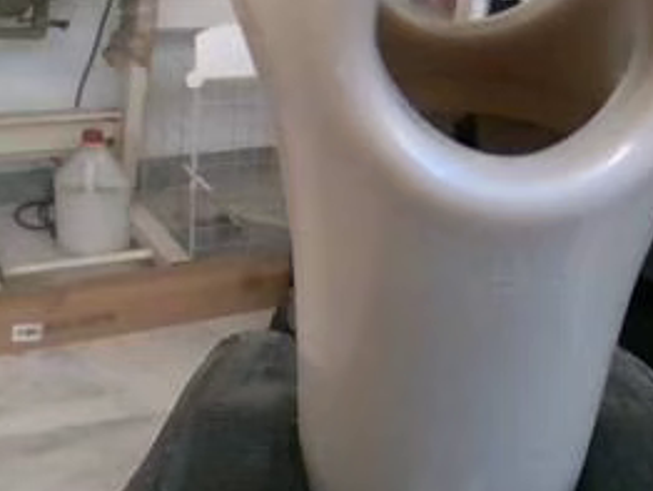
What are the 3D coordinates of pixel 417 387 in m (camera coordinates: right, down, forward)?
(0.006, 0.009, 0.062)

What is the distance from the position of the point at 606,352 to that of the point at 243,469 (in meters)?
0.026

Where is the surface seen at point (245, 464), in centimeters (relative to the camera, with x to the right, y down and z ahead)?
(-0.6, 1.6, 7.1)

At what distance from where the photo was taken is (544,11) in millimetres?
68

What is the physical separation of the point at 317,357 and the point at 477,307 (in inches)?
0.48

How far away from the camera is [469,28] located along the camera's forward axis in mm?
70

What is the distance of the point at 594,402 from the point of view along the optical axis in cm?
6.8

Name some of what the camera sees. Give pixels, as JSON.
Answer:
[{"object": "broom handle", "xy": [492, 180]}]

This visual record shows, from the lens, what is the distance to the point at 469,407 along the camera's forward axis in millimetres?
62

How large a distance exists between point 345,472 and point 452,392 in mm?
11

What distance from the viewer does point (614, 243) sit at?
0.060 metres

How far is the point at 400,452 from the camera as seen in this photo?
65 millimetres

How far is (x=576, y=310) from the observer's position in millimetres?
61

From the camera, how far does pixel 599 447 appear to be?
76 mm
